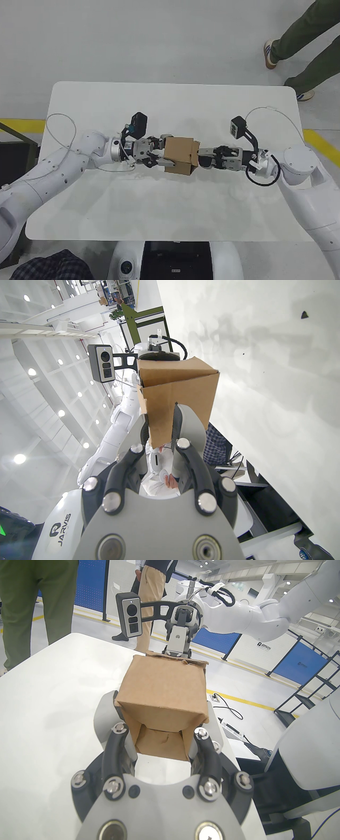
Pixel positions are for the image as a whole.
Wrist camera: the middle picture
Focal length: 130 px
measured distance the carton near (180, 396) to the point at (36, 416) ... 4.923m
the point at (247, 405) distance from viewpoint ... 0.250m
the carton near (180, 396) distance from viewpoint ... 0.140m
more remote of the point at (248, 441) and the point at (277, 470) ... the point at (248, 441)
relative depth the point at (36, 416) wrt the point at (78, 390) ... -1.823m
